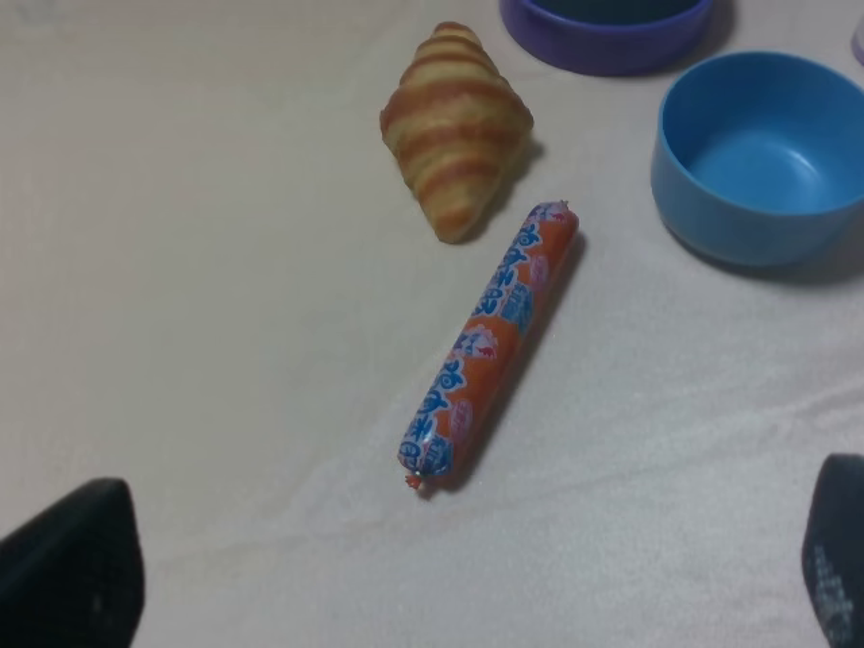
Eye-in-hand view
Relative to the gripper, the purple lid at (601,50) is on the right.
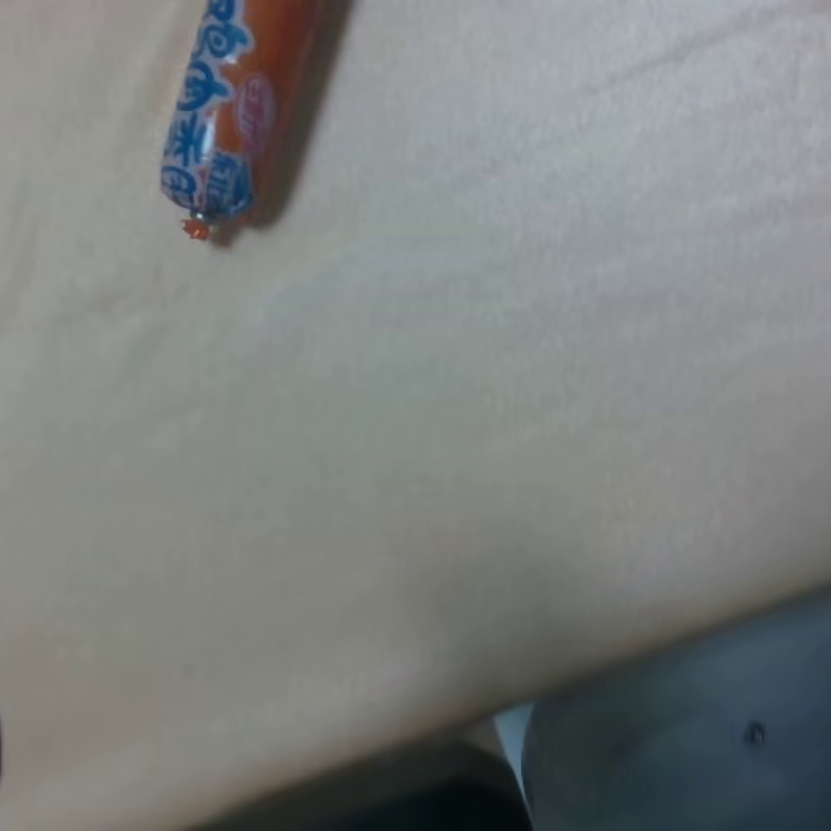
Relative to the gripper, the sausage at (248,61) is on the left.
